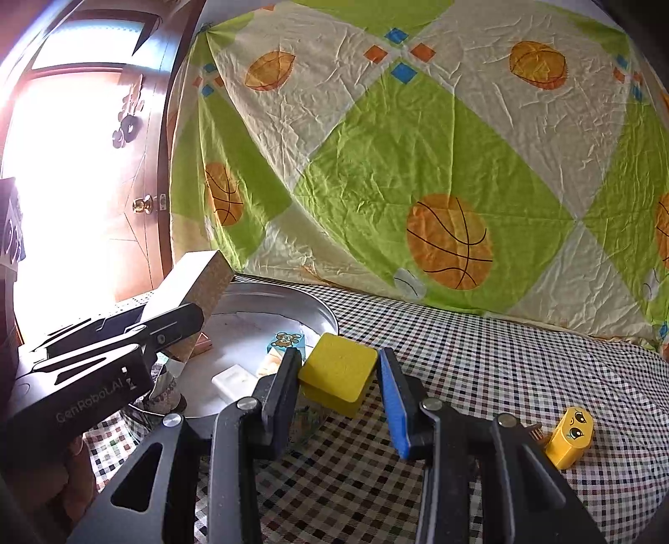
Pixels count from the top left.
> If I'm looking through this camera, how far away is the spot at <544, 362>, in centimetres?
around 27.0 centimetres
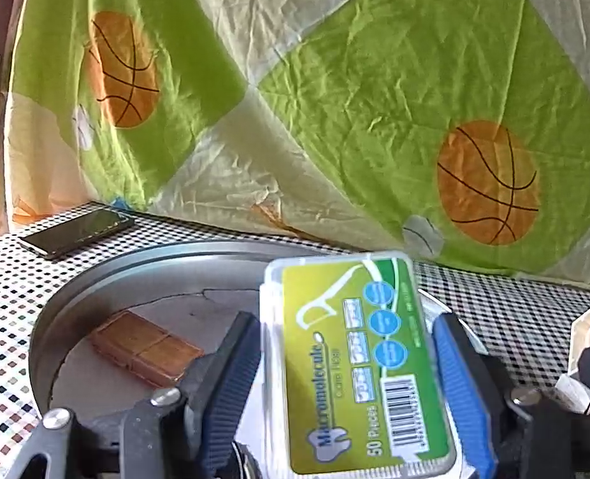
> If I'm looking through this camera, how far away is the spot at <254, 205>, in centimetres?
around 51.5 centimetres
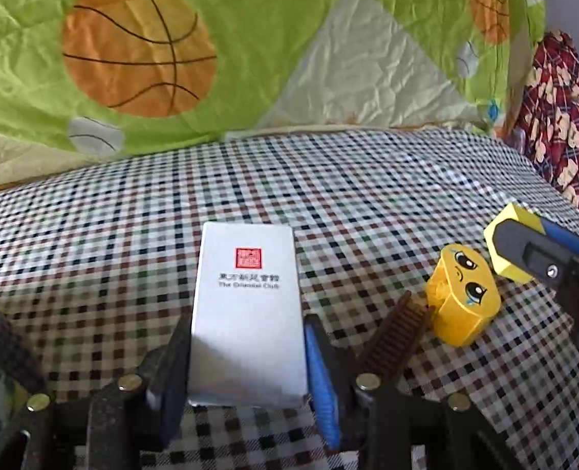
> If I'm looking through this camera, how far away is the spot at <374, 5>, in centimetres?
around 30.0 centimetres
